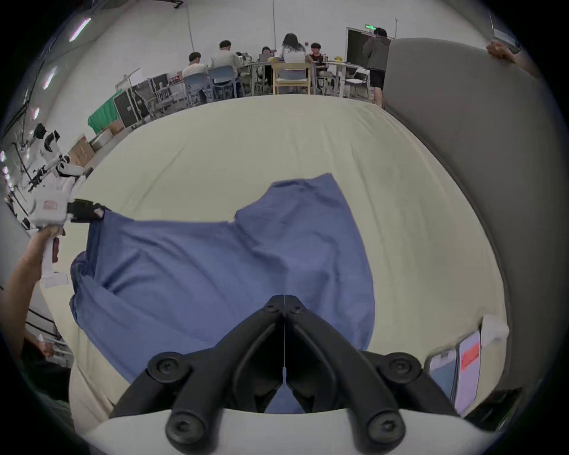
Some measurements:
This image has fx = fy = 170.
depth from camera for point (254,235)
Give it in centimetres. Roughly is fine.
27 cm
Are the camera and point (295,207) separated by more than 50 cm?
no
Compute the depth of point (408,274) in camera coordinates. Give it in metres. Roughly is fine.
0.22 m
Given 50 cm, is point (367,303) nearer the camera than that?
yes
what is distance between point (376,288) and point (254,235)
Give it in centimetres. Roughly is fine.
21 cm
